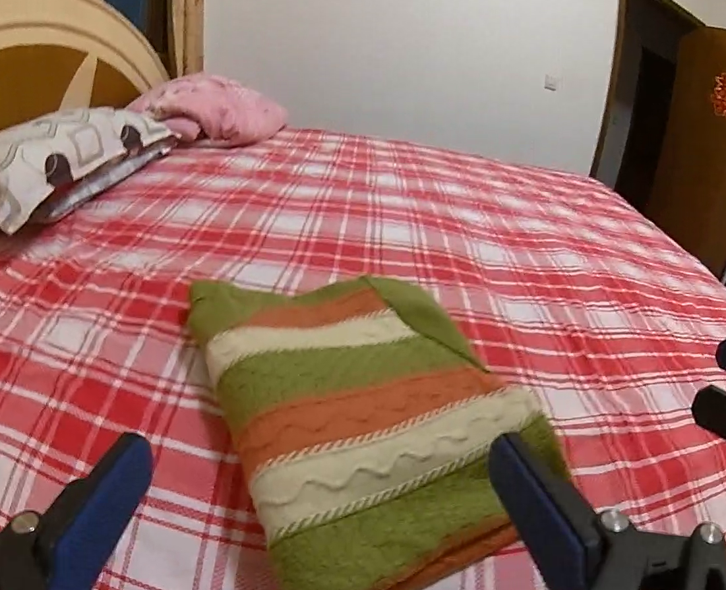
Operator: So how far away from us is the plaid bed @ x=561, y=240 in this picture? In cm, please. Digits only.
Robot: 70.8
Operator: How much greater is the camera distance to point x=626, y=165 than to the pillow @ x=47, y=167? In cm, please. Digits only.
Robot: 233.4
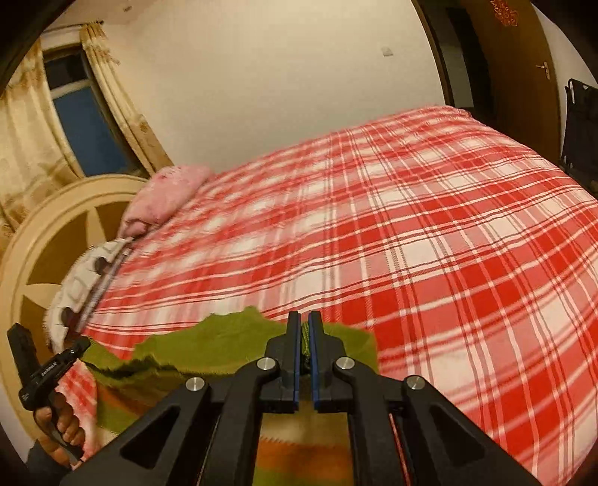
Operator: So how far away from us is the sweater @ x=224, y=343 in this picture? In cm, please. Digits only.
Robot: 29.3
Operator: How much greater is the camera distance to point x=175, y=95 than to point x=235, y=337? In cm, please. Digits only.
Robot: 89.9
